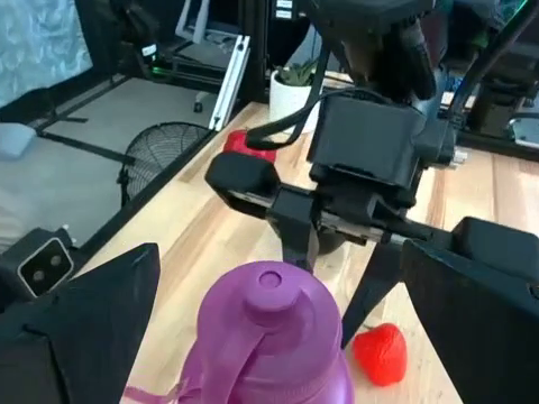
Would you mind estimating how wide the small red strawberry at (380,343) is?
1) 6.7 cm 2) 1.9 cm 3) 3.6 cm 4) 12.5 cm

3

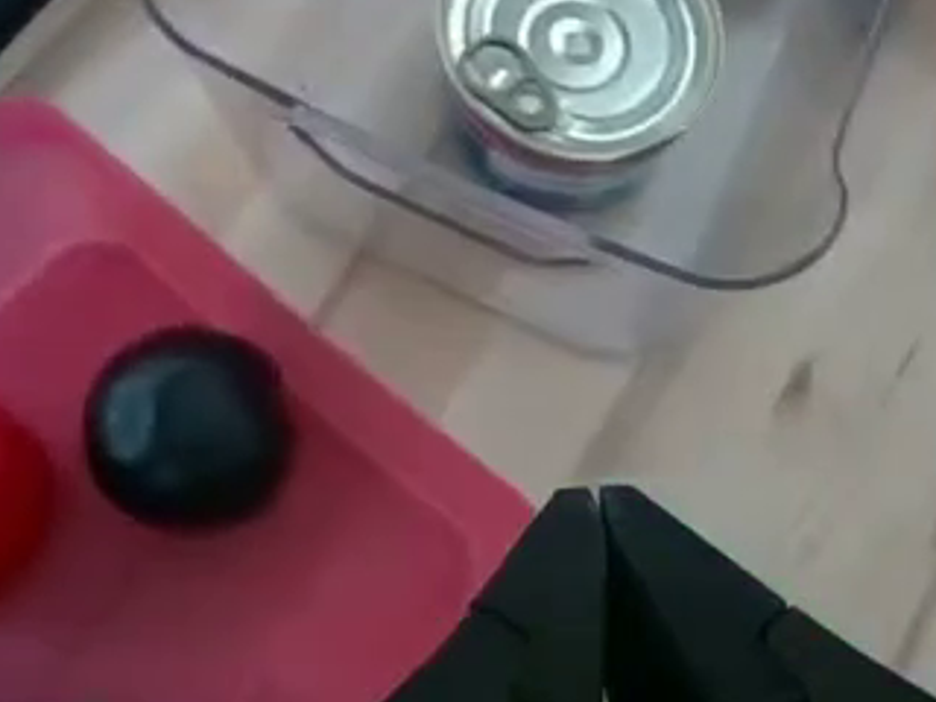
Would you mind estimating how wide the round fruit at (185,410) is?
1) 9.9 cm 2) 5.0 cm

2

